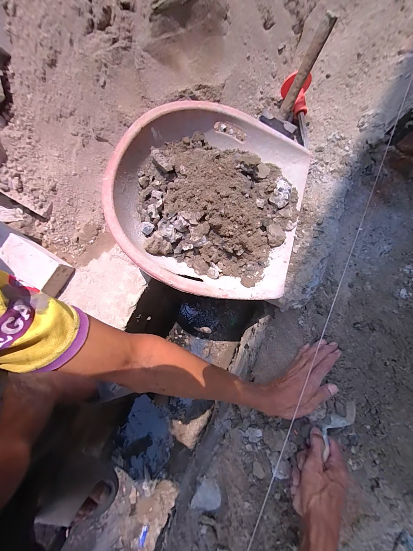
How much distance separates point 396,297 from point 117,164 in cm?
66.9

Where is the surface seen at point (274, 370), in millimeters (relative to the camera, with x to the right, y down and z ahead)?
(159, 221, 486)

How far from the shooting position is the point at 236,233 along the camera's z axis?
41.7cm

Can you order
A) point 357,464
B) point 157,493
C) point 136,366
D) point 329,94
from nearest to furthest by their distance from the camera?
point 136,366 → point 357,464 → point 329,94 → point 157,493

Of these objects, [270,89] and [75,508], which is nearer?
[75,508]

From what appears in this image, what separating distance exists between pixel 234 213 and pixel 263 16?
1.815 ft

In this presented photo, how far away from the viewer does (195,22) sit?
50.0cm

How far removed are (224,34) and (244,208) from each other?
1.570 ft

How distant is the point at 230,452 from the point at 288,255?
449 millimetres

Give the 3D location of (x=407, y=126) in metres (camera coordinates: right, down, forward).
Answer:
(0.428, -0.317, 0.444)

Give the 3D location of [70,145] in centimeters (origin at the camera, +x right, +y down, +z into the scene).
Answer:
(-38.5, -36.6, 58.8)

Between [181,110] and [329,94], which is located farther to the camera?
[329,94]

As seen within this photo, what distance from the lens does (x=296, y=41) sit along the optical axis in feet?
1.861

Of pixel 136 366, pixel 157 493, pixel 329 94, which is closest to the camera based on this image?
pixel 136 366

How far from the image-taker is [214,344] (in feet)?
3.021

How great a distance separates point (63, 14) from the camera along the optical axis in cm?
45.4

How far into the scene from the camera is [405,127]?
1.462 feet

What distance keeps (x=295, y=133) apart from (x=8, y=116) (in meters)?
0.837

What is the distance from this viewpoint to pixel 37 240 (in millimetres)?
709

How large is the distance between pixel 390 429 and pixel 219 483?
37.5 centimetres

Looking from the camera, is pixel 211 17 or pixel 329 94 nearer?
pixel 211 17

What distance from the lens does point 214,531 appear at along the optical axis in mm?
448

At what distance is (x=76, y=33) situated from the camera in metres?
0.476
